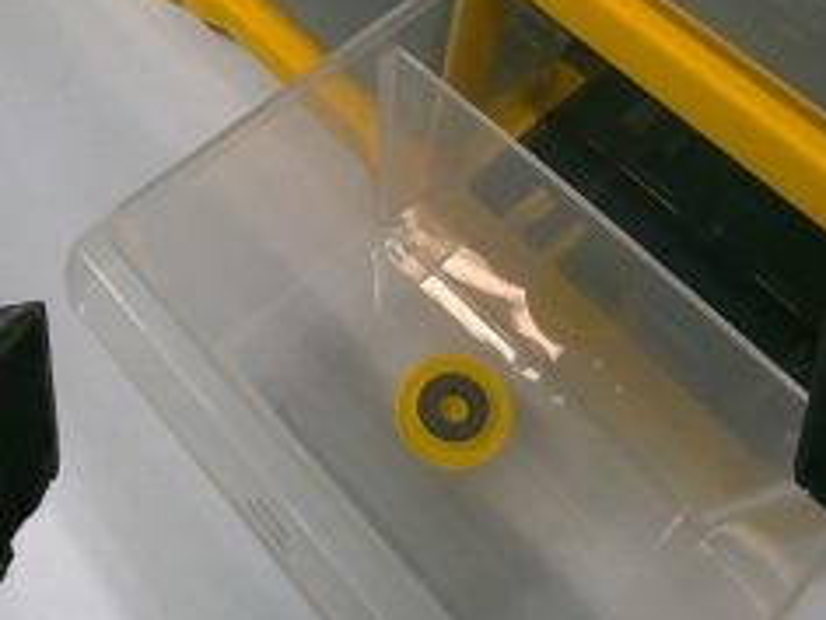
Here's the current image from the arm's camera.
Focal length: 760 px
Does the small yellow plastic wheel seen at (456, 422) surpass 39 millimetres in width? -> No.
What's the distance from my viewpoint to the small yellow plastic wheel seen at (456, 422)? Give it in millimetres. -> Around 189 millimetres.
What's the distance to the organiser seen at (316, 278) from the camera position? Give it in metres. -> Around 0.239 metres.
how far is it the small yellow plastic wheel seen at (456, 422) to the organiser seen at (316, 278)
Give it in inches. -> Around 2.8 inches.
